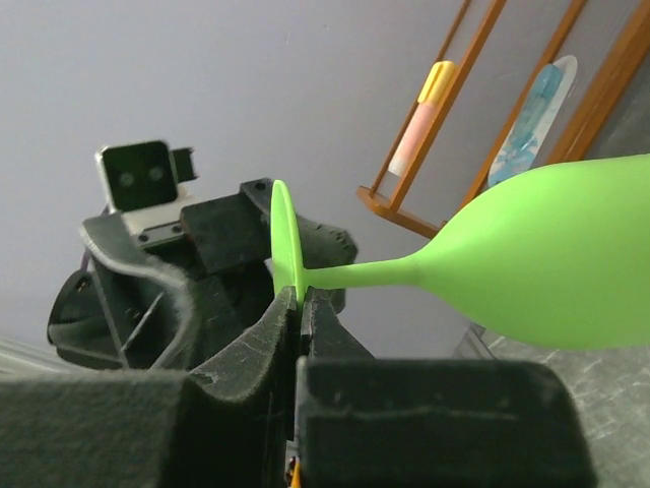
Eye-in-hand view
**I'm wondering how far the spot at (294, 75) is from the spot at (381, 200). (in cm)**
23.3

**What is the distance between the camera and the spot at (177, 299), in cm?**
18.7

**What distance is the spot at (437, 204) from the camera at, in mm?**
634

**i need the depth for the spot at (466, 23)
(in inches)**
17.4

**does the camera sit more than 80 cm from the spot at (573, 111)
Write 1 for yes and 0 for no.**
0

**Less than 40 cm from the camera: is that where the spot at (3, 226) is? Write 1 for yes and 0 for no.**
0

